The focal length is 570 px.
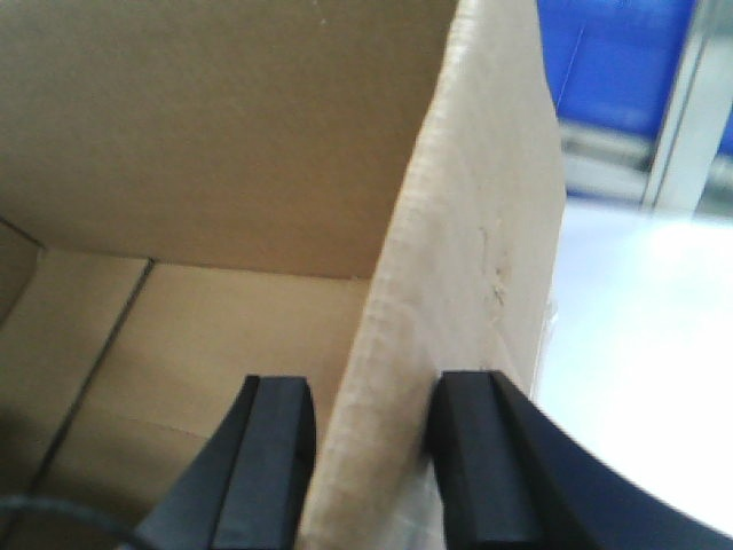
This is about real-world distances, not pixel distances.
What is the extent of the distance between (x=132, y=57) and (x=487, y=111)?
0.503 feet

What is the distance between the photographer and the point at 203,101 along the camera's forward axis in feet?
0.757

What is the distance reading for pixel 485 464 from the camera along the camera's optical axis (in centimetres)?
8.2

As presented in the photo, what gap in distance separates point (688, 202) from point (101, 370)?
2.388ft

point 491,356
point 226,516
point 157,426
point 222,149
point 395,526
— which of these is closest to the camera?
point 226,516

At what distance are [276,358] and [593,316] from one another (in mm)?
403

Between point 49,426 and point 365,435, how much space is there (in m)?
0.378

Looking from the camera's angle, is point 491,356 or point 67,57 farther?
point 67,57

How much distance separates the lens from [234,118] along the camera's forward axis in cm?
23.7

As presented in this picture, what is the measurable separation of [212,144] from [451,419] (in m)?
0.208

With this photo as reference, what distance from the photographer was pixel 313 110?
0.697 ft

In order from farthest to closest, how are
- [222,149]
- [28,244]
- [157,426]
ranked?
[28,244] → [157,426] → [222,149]

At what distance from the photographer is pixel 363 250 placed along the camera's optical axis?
33.4 cm

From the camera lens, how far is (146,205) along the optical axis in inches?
13.66

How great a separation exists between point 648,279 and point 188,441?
54.0 cm

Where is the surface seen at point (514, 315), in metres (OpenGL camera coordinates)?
(0.048, -0.020, -0.182)

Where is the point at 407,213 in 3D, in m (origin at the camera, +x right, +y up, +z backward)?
(0.007, 0.007, -0.101)

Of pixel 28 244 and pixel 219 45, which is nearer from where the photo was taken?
pixel 219 45

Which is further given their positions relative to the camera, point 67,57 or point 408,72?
point 67,57

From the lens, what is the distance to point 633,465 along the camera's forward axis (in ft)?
1.616

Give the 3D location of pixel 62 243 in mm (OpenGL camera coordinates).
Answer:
(-233, 9, -439)

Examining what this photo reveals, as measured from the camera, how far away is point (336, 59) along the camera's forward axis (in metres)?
0.183

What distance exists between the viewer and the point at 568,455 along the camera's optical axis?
7.9cm
